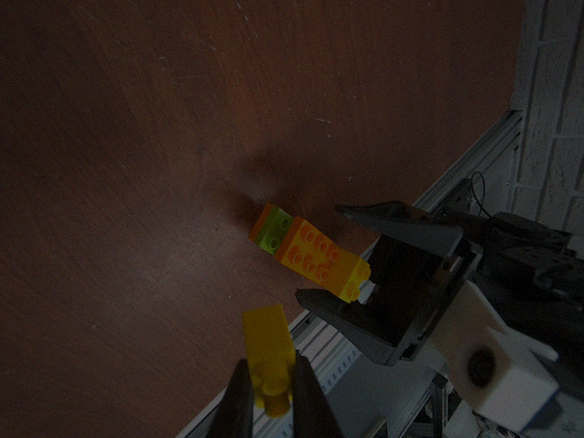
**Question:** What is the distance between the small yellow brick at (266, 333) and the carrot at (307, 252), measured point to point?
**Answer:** About 4.1 inches apart.

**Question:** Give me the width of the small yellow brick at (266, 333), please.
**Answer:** That'd be about 0.5 inches.

